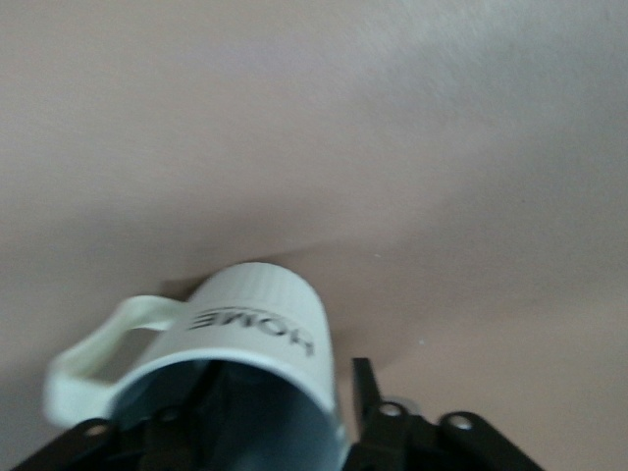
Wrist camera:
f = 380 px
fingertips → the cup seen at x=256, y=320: 3.9 centimetres
